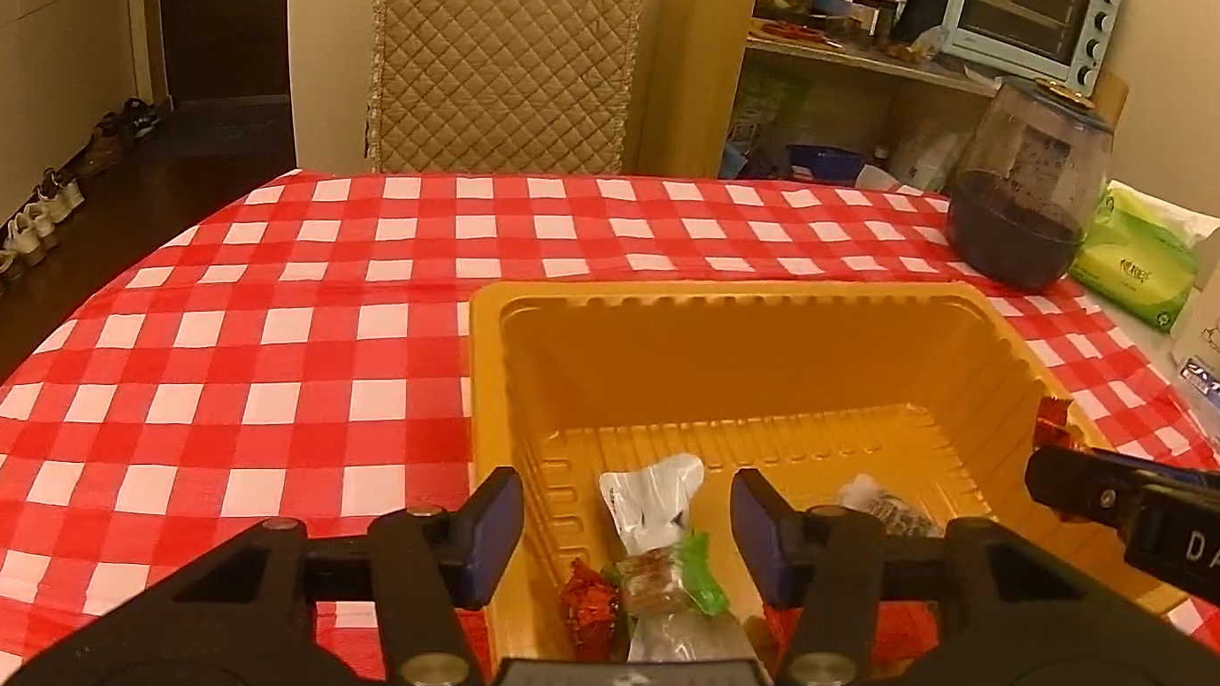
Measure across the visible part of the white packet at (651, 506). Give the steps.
Actual span ≈ 3.3 cm
Edges: (611, 517), (695, 495)
Span in pixels = √((695 - 611)² + (517 - 495)²) = 87 px
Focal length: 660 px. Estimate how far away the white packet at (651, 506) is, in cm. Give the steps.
Distance from the camera = focal length × actual span / span in pixels = 660 × 3.3 / 87 = 25.0 cm
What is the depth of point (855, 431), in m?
0.328
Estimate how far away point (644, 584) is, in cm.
20.8
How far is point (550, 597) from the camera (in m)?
0.203
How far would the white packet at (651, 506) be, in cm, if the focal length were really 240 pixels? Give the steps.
Distance from the camera = focal length × actual span / span in pixels = 240 × 3.3 / 87 = 9.1 cm
